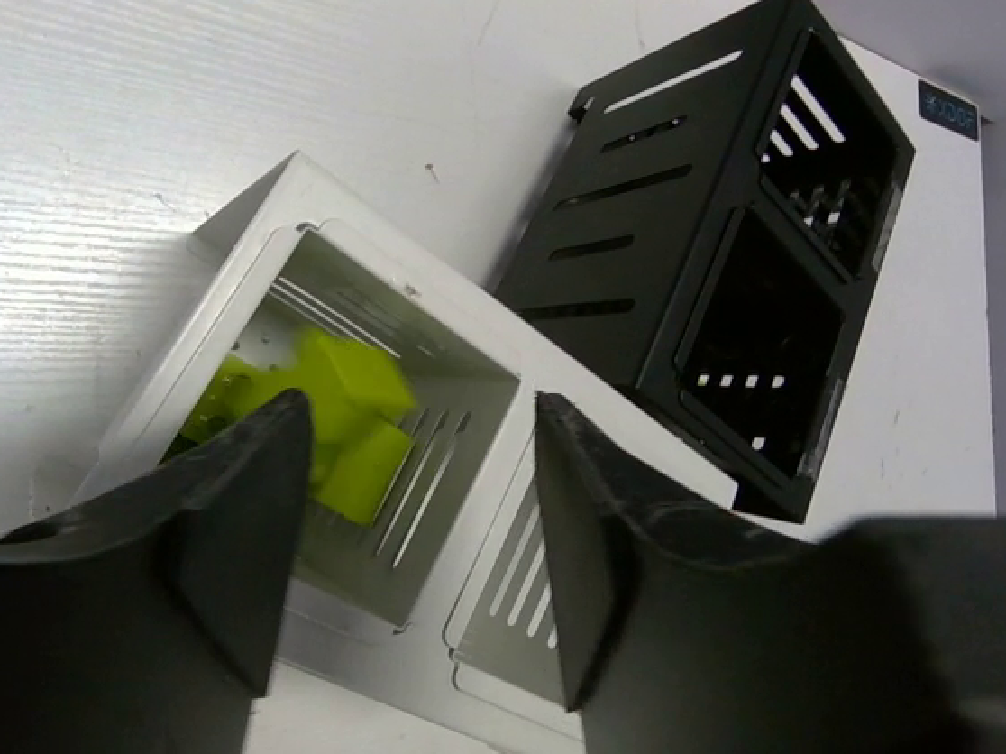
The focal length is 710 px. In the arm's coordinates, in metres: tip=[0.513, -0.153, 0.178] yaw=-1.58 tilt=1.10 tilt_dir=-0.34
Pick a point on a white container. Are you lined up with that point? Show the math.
White container: at (420, 610)
Going straight down, the gripper lands at: (217, 409)
Gap right in the picture ≈ 0.020 m
Gap up in the picture ≈ -0.052 m
Picture right, in the arm's axes = (cos(yaw), sin(yaw)) = (cos(-1.58), sin(-1.58)) = (-0.009, -1.000)
Picture up, in the arm's axes = (-sin(yaw), cos(yaw)) = (1.000, -0.009)
Move = gap right · picture right + gap up · picture up = 0.020 · (-0.009, -1.000) + (-0.052) · (1.000, -0.009) = (-0.052, -0.020) m
New position = tip + move = (0.513, -0.153) + (-0.052, -0.020) = (0.461, -0.173) m
Distance to move = √((-0.052)² + (-0.020)²) = 0.056 m
Lined up (within 0.02 m)? 0.056 ≥ 0.02, so no
